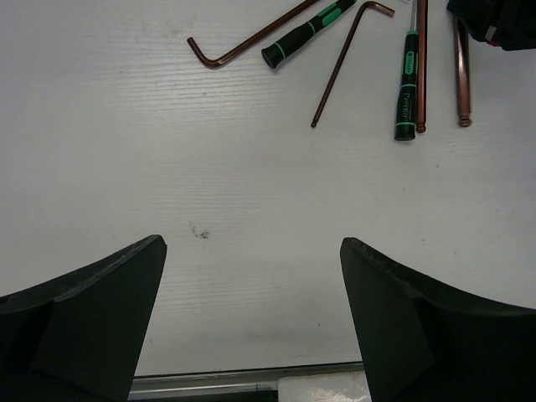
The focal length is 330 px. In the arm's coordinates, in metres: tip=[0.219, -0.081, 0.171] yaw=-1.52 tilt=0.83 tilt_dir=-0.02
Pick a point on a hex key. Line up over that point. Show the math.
Hex key: pixel (228, 58)
Where the gripper would land: (246, 214)
Gap right in the picture ≈ -0.017 m
Gap up in the picture ≈ 0.141 m
Picture right, in the arm's axes = (cos(yaw), sin(yaw)) = (cos(-1.52), sin(-1.52)) = (0.051, -0.999)
Picture up, in the arm's axes = (-sin(yaw), cos(yaw)) = (0.999, 0.051)
Move = gap right × picture right + gap up × picture up = -0.017 × (0.051, -0.999) + 0.141 × (0.999, 0.051) = (0.140, 0.024) m
New position = tip + move = (0.219, -0.081) + (0.140, 0.024) = (0.359, -0.057) m
Length of the move = √(0.140² + 0.024²) = 0.142 m
Lined up before the move (within 0.02 m)? 0.142 ≥ 0.02, so no
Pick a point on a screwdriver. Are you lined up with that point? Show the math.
Screwdriver: pixel (298, 37)
Where the gripper would land: (246, 214)
Gap right in the picture ≈ 0.045 m
Gap up in the picture ≈ 0.155 m
Picture right, in the arm's axes = (cos(yaw), sin(yaw)) = (cos(-1.52), sin(-1.52)) = (0.051, -0.999)
Picture up, in the arm's axes = (-sin(yaw), cos(yaw)) = (0.999, 0.051)
Move = gap right × picture right + gap up × picture up = 0.045 × (0.051, -0.999) + 0.155 × (0.999, 0.051) = (0.157, -0.037) m
New position = tip + move = (0.219, -0.081) + (0.157, -0.037) = (0.376, -0.118) m
Length of the move = √(0.157² + (-0.037)²) = 0.161 m
Lined up (within 0.02 m)? 0.161 ≥ 0.02, so no
